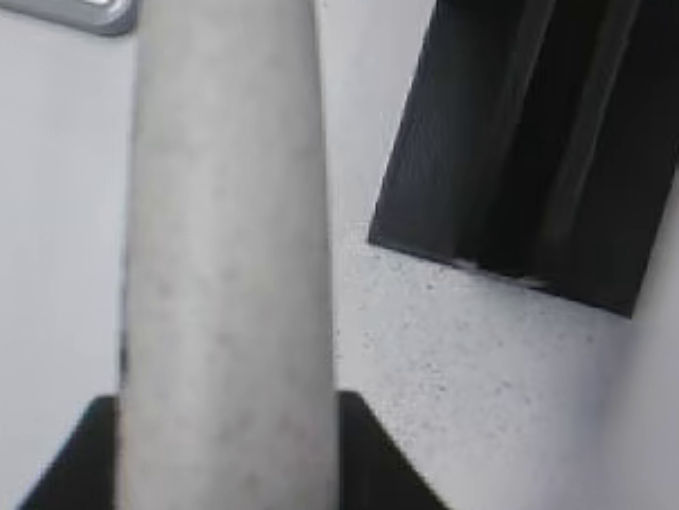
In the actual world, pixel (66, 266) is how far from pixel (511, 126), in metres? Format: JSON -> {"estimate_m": 0.181}
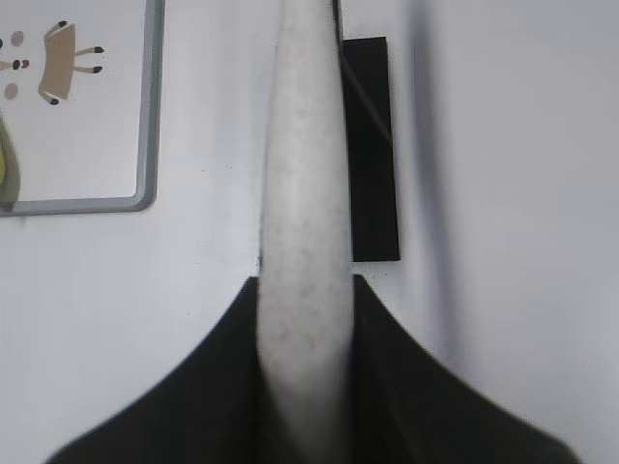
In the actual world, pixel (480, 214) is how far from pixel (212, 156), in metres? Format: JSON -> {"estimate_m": 0.185}
